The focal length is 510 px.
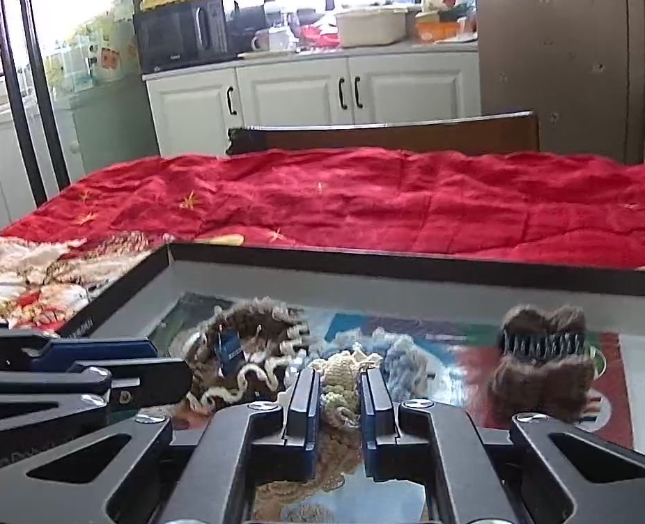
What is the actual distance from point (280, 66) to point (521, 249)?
1617 millimetres

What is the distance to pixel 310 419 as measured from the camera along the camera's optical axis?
0.338ft

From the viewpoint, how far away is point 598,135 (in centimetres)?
117.0

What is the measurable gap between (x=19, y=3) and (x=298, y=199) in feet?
5.44

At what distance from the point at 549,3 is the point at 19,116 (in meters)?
1.72

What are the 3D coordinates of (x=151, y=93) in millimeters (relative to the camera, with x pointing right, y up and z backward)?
(-727, 711, -2036)

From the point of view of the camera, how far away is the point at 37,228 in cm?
51.2

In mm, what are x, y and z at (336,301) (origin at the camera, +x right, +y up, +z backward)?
(8, -22, -298)

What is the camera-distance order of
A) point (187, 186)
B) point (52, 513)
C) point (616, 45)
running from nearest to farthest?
point (52, 513) → point (187, 186) → point (616, 45)

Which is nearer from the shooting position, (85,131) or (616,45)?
(616,45)

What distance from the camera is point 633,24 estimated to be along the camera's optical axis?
1010 millimetres

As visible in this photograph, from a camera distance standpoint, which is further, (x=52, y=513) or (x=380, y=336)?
(x=380, y=336)

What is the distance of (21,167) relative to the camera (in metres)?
2.24

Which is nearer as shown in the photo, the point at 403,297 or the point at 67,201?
the point at 403,297

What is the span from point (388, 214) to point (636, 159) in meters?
1.09

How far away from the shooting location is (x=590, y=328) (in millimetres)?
246

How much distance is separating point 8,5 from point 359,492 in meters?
1.95

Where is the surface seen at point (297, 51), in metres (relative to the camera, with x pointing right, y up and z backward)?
(-0.095, 0.752, -1.759)

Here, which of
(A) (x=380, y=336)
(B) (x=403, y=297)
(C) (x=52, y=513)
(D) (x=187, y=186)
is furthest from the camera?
(D) (x=187, y=186)

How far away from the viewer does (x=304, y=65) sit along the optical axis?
174.6 cm

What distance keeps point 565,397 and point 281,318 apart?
146 millimetres

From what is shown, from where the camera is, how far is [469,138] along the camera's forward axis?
2.214 feet

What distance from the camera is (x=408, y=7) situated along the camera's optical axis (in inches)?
67.45
